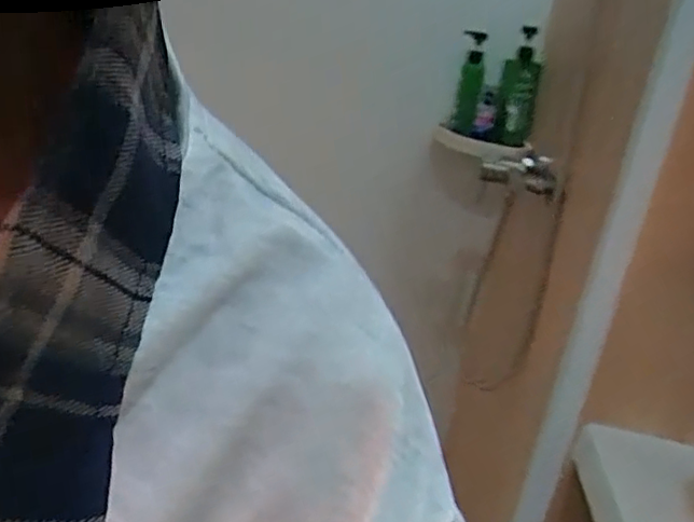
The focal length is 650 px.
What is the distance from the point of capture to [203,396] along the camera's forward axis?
181 millimetres

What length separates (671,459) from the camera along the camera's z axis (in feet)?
2.827

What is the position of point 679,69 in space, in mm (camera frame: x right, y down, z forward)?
(374, -215, 728)

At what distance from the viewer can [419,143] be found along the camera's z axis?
62.35 inches

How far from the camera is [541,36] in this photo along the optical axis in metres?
1.345

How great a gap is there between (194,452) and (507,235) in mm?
1075

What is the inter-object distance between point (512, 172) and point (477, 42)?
1.502 ft

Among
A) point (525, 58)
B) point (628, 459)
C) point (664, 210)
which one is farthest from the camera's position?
point (525, 58)

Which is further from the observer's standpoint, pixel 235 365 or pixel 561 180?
pixel 561 180

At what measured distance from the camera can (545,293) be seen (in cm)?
108.1

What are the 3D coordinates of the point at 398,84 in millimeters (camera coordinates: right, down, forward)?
(128, -440, 1613)

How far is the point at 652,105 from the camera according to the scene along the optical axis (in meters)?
0.774

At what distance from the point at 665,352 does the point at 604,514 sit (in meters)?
0.333

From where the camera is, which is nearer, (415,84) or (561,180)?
(561,180)

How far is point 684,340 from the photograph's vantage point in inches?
37.50

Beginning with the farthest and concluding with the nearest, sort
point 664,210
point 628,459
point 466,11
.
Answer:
point 466,11, point 664,210, point 628,459

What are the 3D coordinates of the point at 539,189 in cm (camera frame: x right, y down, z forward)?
(33.1, -12.3, 111.3)

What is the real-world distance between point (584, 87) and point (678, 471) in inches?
22.62

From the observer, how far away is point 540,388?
43.98 inches

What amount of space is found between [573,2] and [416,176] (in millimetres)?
552

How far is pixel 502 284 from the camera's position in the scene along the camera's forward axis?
121.7 centimetres

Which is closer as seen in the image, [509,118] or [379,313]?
[379,313]

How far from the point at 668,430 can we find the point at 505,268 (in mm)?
382
